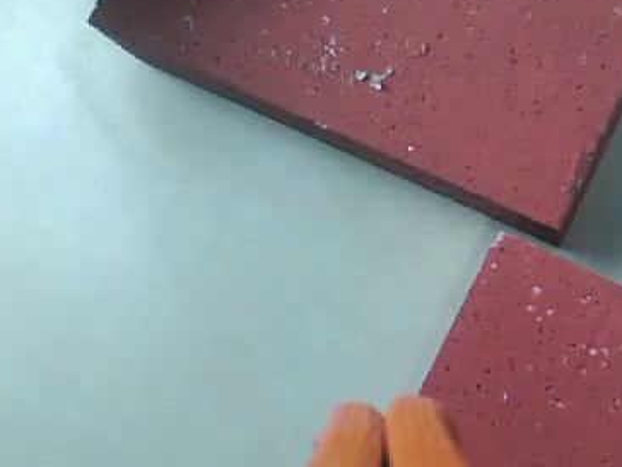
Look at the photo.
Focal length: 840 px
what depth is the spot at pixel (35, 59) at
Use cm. approx. 47.7 cm
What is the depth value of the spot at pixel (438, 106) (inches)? approx. 13.9 in
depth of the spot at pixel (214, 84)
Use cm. approx. 40.7 cm
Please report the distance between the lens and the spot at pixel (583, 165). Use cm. approx. 33.1 cm
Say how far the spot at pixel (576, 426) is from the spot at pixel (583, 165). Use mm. approx. 103 mm
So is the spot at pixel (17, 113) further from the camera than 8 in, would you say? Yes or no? yes
